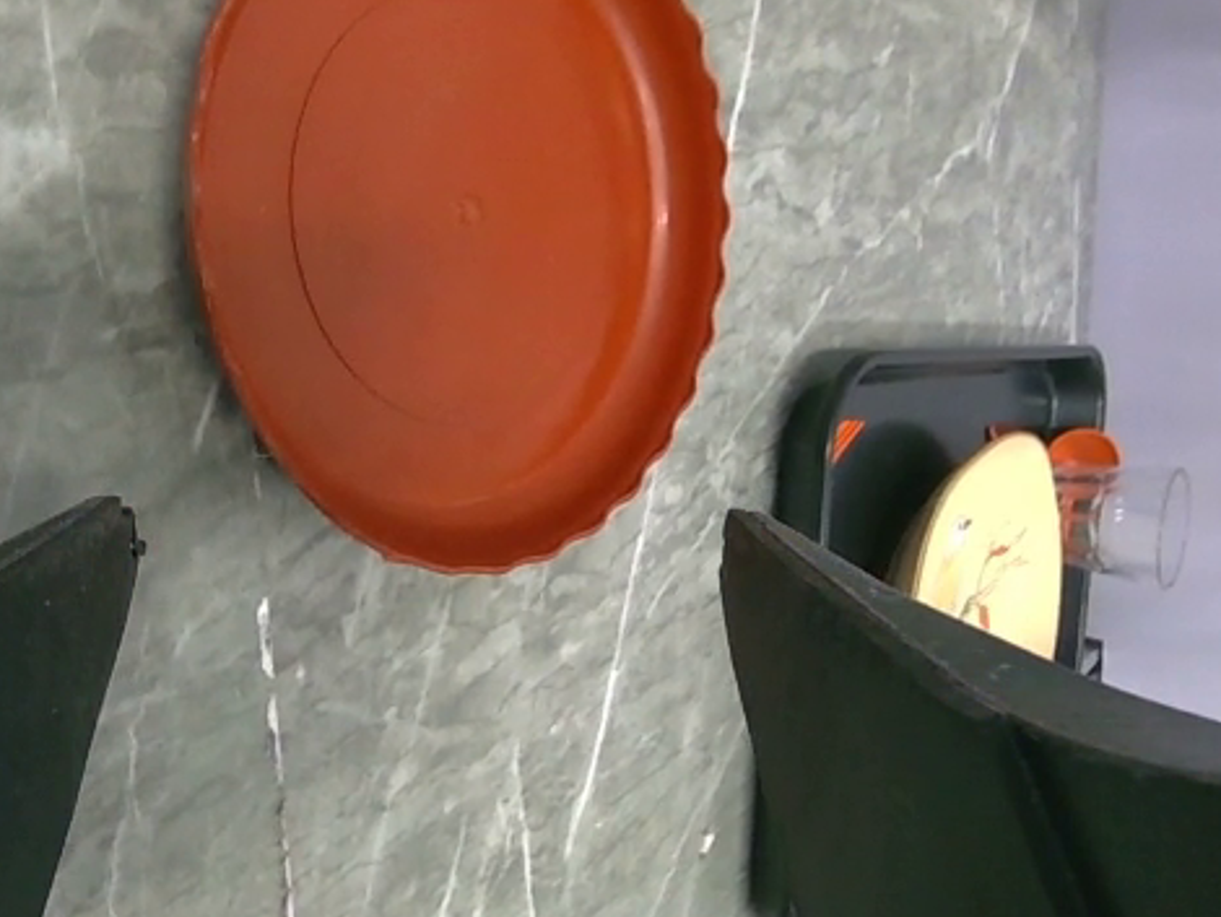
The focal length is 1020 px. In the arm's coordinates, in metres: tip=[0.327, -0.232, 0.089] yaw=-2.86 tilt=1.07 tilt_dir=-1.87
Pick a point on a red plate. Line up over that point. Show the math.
Red plate: pixel (455, 154)
Spot straight below the gripper: (167, 477)
Error right in the picture: about 0.073 m
Error up in the picture: about 0.074 m
Picture right, in the arm's axes = (cos(yaw), sin(yaw)) = (cos(-2.86), sin(-2.86)) = (-0.961, -0.278)
Picture up, in the arm's axes = (-sin(yaw), cos(yaw)) = (0.278, -0.961)
Move = error right * picture right + error up * picture up = 0.073 * (-0.961, -0.278) + 0.074 * (0.278, -0.961) = (-0.050, -0.091) m
Target = tip + move = (0.327, -0.232) + (-0.050, -0.091) = (0.277, -0.323) m
Length of the move = sqrt((-0.050)^2 + (-0.091)^2) = 0.104 m
Already lined up (within 0.02 m)? 0.104 >= 0.02, so no
